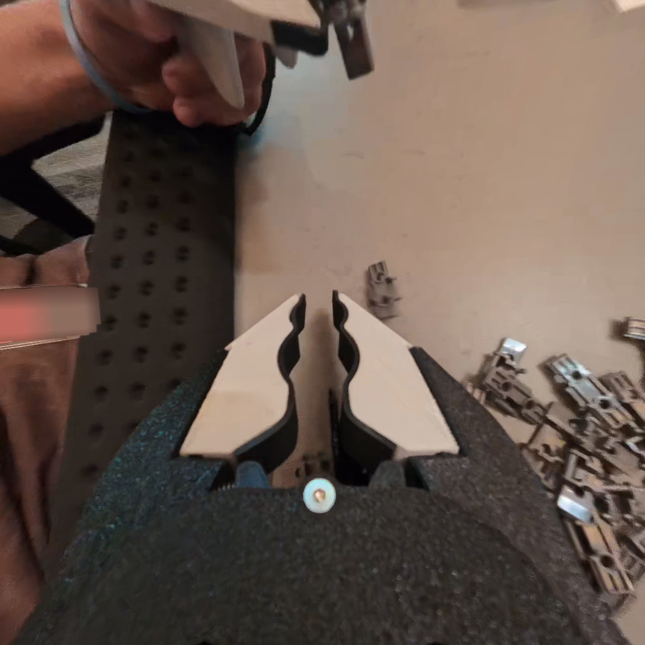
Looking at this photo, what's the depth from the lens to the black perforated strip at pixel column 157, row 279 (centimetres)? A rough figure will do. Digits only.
17

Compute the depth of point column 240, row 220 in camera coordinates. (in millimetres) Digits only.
200

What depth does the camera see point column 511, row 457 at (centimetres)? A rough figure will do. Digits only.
6

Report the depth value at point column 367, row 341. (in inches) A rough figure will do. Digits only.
4

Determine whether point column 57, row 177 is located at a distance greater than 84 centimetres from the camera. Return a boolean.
true

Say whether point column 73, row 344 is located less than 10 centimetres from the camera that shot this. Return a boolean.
false

